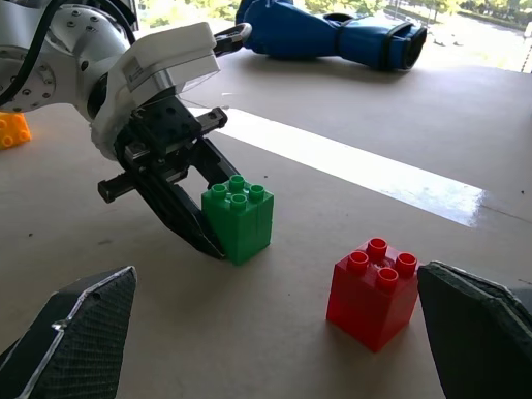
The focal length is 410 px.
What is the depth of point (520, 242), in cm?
25.1
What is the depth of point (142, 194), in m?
0.255
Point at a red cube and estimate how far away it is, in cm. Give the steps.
Pixel: (374, 295)
Edges: (345, 331), (401, 252)
Apparent size = sqrt((401 - 345)^2 + (331 - 252)^2) = 97 px
Actual size: about 4.6 cm
Distance = focal length * actual size / apparent size = 410 * 4.6 / 97 = 19.4 cm
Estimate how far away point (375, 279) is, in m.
0.184
